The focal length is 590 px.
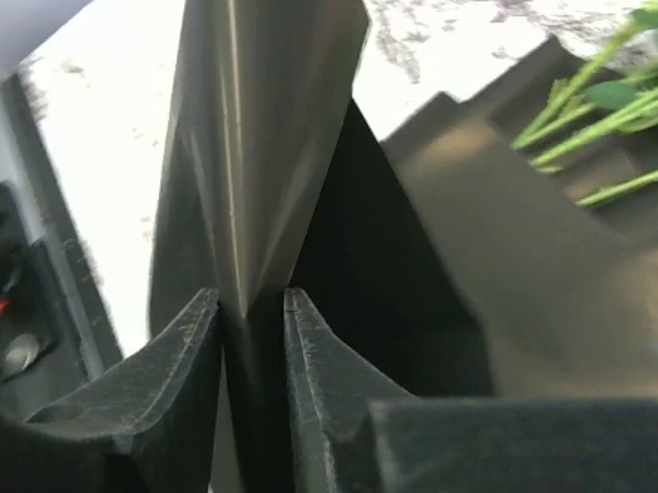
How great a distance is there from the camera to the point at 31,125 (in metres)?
0.574

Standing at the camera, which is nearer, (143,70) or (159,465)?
(159,465)

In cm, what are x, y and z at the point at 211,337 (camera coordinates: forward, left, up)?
(11.8, 2.4, -1.9)

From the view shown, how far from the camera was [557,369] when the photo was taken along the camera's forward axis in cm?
33.1

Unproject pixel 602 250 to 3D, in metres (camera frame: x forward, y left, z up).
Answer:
(0.344, -0.154, -0.002)

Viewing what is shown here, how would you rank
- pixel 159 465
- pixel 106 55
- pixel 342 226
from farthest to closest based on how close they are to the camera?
1. pixel 106 55
2. pixel 342 226
3. pixel 159 465

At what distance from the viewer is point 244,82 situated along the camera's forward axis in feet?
0.457

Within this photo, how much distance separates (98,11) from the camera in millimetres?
603

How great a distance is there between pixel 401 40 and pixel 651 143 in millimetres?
189

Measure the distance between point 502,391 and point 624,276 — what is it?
9.2 centimetres

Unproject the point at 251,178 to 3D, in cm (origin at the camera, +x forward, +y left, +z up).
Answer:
(13.6, 1.8, 1.6)

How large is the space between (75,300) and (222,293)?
1.275 ft

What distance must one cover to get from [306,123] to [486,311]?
23.7cm

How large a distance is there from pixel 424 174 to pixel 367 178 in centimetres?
21.5

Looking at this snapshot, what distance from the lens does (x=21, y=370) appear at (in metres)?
0.457

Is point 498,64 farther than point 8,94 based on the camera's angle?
No

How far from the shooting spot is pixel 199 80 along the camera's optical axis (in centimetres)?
14.7

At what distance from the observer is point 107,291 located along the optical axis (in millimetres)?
461

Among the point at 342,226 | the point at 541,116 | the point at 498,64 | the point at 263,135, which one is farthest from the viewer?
the point at 498,64

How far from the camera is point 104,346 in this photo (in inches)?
17.45

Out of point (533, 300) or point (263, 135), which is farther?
point (533, 300)

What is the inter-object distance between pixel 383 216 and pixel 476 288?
0.618 feet

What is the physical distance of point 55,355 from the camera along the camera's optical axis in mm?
454
